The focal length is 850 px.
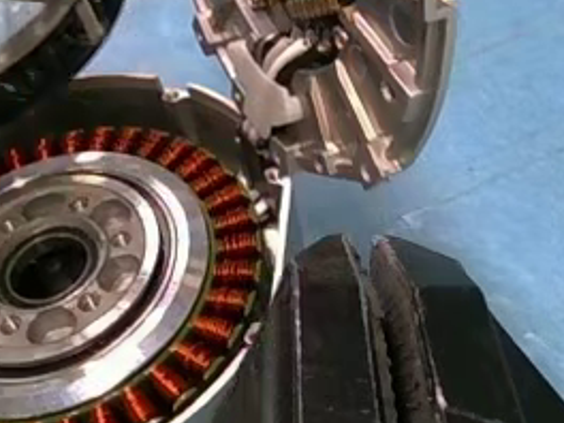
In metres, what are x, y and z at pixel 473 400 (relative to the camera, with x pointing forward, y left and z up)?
(0.068, -0.015, -0.015)

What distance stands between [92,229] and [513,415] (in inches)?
3.90

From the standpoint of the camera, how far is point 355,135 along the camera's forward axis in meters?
0.12

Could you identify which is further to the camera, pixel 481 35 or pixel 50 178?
pixel 481 35

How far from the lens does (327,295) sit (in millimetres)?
81

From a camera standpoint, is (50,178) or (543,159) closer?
(50,178)

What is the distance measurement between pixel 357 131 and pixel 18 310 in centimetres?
6.5

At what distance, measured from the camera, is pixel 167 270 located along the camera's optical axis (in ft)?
0.47

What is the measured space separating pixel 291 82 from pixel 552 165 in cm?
8.0

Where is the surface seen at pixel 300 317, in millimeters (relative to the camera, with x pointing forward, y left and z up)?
(78, -2, -10)

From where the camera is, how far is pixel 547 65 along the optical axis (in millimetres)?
216

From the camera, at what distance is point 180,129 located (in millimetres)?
173

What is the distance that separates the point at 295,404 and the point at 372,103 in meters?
0.06

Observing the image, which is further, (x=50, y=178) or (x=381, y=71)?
(x=50, y=178)

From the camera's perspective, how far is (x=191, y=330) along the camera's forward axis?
13.6 cm

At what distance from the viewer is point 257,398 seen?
72 mm

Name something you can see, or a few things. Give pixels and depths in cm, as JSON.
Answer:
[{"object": "motor housing", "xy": [28, 347], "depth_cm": 13.7}]

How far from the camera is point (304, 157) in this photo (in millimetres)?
139
